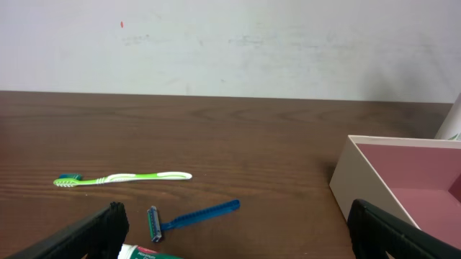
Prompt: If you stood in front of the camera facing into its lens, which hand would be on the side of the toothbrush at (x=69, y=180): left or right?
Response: right

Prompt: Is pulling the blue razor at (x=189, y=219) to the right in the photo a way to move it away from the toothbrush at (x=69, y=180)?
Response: yes

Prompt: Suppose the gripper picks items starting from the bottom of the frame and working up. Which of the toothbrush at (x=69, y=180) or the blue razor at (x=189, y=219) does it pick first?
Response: the blue razor

